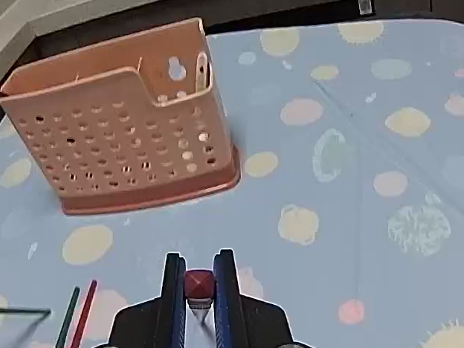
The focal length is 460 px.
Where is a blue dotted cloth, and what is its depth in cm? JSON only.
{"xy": [422, 233], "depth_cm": 32.3}
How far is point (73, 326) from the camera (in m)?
0.35
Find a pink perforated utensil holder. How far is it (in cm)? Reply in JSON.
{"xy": [121, 123], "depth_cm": 37.5}
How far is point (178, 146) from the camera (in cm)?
39.4
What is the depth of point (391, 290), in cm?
29.7
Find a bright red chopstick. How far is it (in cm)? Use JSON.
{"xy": [84, 314], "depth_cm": 35.1}
